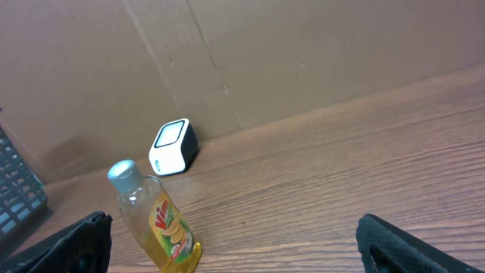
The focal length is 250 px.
Q1. State the lateral offset of the bottle with respect to the gripper tips. A rough figure will do. Write numbers in words.
A1. Left: ten centimetres.

Q2. If the hand keeps moving straight where it points, how far until the fingertips are level with the bottle? A rough figure will do. Write numbers in words.
A2. Fourteen centimetres.

